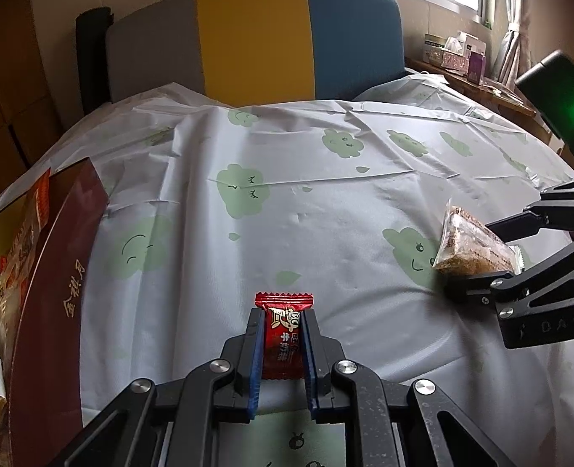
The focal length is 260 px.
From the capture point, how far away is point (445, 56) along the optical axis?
0.757 meters

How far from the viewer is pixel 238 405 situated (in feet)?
0.200

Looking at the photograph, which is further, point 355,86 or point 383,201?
point 355,86

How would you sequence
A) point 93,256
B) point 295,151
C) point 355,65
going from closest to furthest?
point 93,256 < point 295,151 < point 355,65

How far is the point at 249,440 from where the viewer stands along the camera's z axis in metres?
0.082

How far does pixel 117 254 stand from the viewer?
15.6 centimetres

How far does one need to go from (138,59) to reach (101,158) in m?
0.653

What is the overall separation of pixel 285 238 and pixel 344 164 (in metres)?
0.109

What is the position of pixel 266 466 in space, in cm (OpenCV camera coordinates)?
(-0.8, 9.4, 7.3)

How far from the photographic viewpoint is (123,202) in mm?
198

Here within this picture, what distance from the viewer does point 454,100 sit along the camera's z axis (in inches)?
22.02

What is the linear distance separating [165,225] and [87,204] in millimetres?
72

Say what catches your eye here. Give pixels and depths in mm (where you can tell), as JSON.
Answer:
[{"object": "red wrapped candy", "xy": [283, 300], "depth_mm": 121}, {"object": "white tablecloth", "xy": [324, 190], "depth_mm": 202}, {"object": "long maroon gift box", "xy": [51, 291]}, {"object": "packet", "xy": [463, 241], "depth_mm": 133}]

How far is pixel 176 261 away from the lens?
15.6cm

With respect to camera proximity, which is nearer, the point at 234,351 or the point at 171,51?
the point at 234,351

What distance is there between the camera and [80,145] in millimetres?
341

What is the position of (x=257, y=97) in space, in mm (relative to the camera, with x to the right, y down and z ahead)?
(-94, -455, 776)

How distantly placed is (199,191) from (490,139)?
454 millimetres
